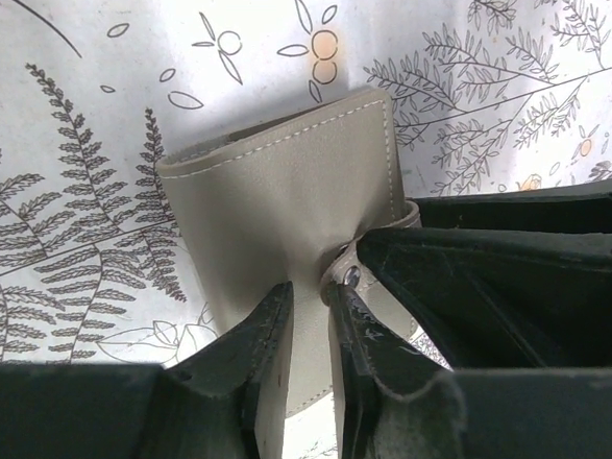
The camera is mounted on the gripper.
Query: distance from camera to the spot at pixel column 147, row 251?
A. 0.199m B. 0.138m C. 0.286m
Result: B
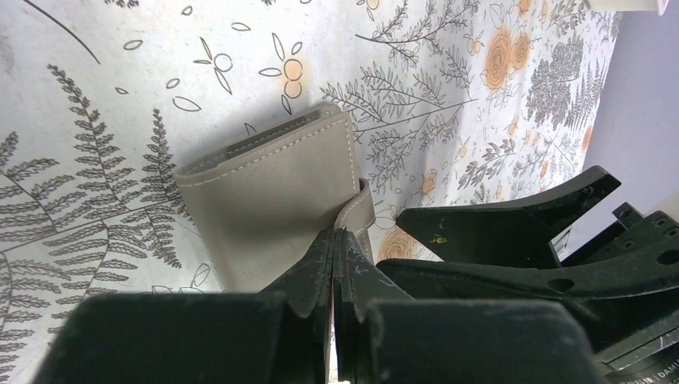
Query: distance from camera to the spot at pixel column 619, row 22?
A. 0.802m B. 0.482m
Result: B
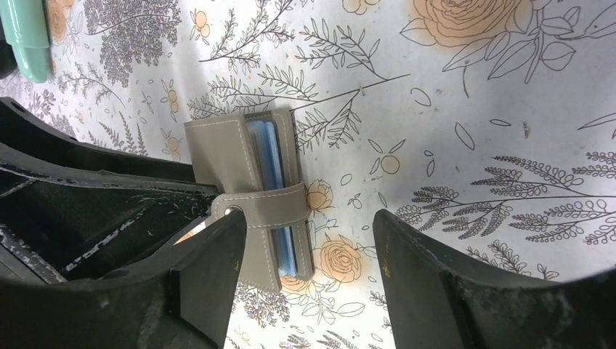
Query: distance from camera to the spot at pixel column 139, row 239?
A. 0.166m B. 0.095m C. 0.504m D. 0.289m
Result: A
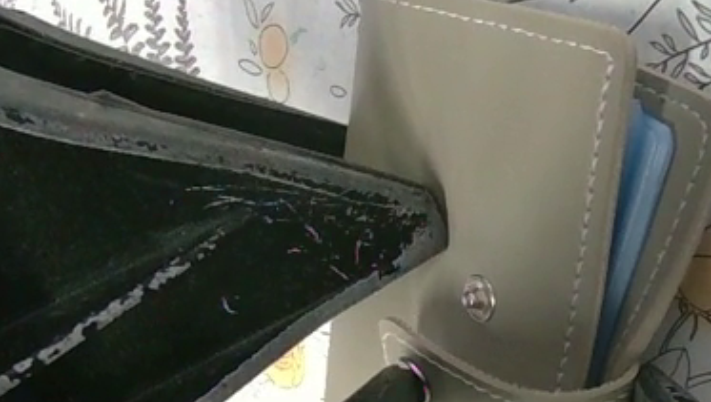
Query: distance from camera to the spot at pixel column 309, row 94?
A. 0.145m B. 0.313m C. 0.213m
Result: C
